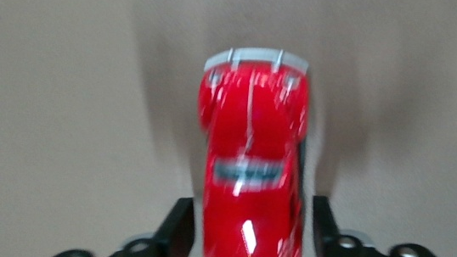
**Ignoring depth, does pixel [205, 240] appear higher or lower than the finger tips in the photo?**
lower

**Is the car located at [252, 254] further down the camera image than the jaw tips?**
yes

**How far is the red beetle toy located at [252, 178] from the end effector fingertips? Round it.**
2 inches

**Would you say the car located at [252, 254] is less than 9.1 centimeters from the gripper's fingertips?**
yes

